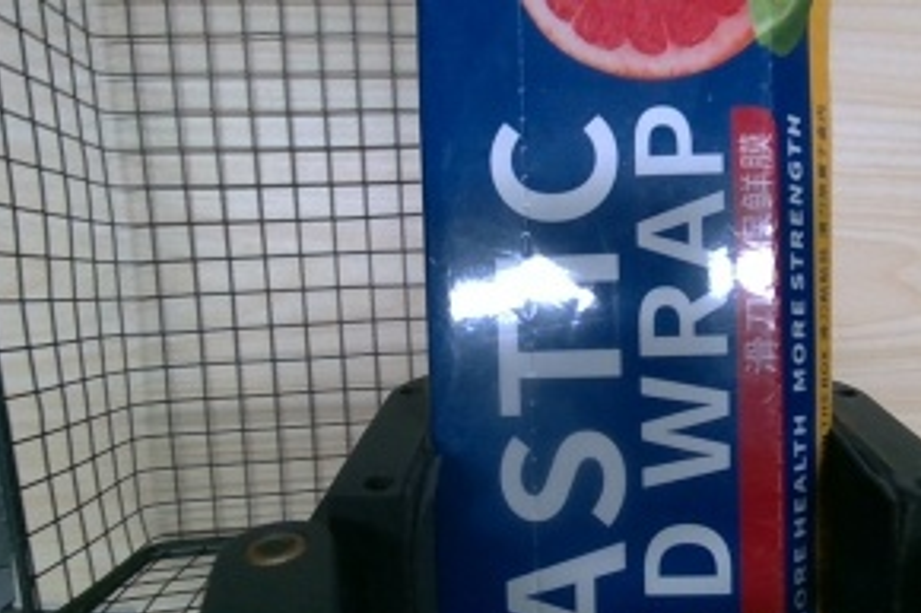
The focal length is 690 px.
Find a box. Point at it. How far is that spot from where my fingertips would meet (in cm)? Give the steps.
Where the fingertips would meet: pixel (611, 427), depth ≈ 11.4 cm
Box: pixel (624, 119), depth ≈ 7.7 cm
Forward = object depth − fingertip depth = 7.7 − 11.4 = -3.7 cm
Right of the fingertips ≈ -0.2 cm
Down from the fingertips ≈ -3.7 cm
Distance = √(forward² + right² + down²) = √((-3.7)² + (-0.2)² + (-3.7)²) = 5.2 cm
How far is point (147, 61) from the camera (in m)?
0.242
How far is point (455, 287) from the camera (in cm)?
8.0
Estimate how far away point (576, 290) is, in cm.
7.9
